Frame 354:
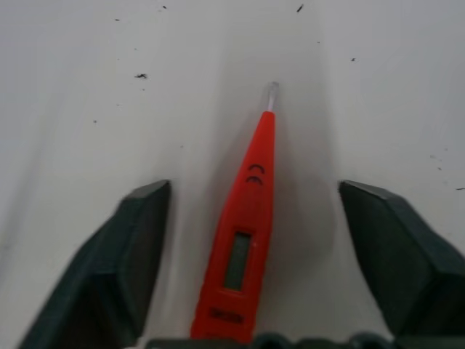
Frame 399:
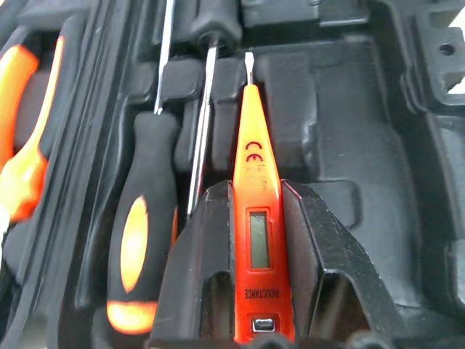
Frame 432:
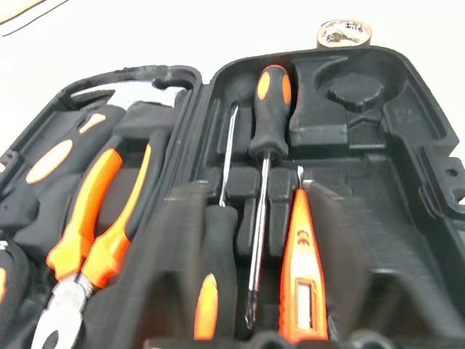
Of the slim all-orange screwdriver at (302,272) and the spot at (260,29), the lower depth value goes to the slim all-orange screwdriver at (302,272).
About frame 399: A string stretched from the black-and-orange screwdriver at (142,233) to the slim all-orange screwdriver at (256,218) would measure 0.04 m.
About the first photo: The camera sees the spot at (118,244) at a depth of 0.06 m.
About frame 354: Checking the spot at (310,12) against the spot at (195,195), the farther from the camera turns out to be the spot at (310,12).
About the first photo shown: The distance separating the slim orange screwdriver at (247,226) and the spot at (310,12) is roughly 0.10 m.
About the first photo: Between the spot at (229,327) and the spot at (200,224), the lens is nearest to the spot at (229,327).
